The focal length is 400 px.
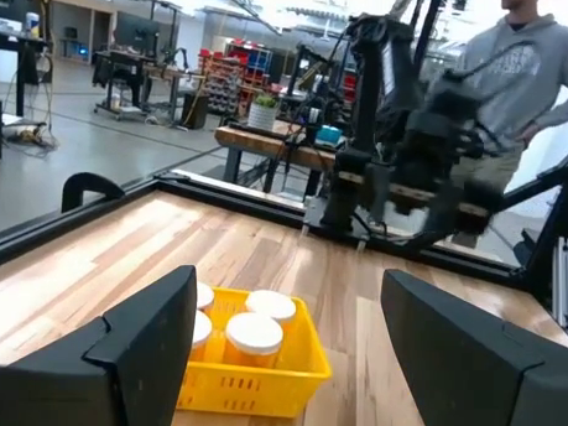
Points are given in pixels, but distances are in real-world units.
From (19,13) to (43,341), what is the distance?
3.885m

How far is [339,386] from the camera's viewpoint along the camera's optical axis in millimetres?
392

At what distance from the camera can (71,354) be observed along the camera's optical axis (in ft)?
0.191

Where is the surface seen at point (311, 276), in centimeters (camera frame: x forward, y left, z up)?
(60.7, -4.0, -9.6)

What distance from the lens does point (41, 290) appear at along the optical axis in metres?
0.422

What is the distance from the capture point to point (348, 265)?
0.681m

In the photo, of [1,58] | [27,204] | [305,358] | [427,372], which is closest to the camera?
[427,372]

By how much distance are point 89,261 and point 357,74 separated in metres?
0.548

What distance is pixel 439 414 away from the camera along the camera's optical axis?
0.269ft

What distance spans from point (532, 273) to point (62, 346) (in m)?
0.820

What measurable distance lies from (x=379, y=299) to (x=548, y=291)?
34.5cm

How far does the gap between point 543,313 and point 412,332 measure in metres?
0.717

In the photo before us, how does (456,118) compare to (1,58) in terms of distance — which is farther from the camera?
(1,58)

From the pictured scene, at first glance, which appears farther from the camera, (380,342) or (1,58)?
(1,58)

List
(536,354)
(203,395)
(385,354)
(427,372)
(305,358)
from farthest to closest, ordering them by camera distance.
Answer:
(385,354) → (305,358) → (203,395) → (427,372) → (536,354)

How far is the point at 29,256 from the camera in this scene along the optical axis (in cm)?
47.7

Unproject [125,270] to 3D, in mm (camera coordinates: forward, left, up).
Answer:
(503, 205, -74)

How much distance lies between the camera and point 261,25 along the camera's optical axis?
4448 mm

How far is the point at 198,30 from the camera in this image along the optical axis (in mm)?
4623

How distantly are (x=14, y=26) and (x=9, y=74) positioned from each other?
2.957 feet

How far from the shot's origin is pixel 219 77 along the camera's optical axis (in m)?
4.435

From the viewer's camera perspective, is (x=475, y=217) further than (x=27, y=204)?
No

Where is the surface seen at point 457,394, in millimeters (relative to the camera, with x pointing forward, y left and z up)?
(76, -32, -34)
